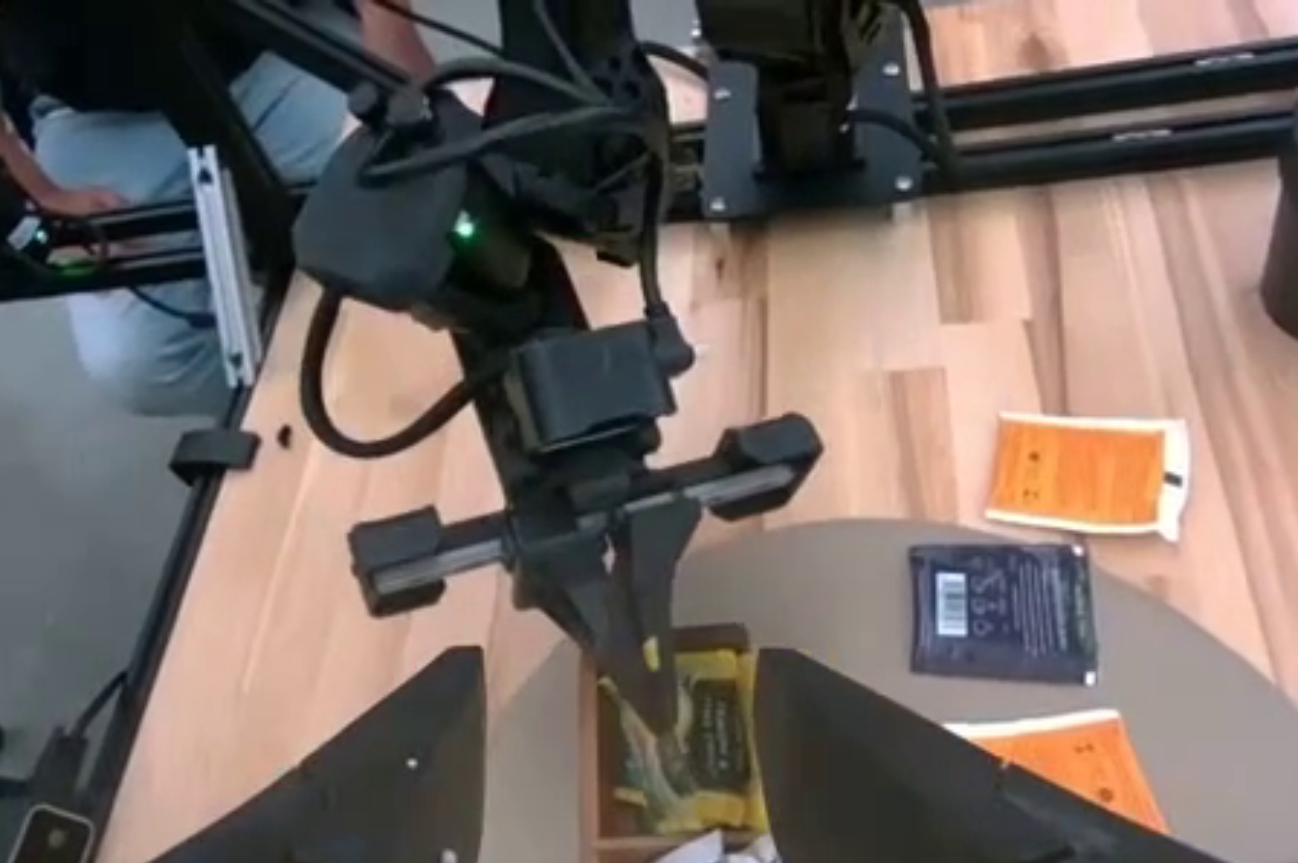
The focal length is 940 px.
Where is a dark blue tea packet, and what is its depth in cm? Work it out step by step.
Position in the image: (1003, 626)
Edges: (917, 615), (1093, 615)
Size in the image = 1093 - 917 = 176 px
Actual size ≈ 7.4 cm
Distance from the camera = focal length * actual size / size in the image = 940 * 7.4 / 176 = 39.5 cm
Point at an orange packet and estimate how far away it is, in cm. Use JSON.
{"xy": [1087, 473], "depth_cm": 44.2}
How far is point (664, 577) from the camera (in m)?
0.343
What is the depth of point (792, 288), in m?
0.552
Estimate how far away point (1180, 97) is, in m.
0.535
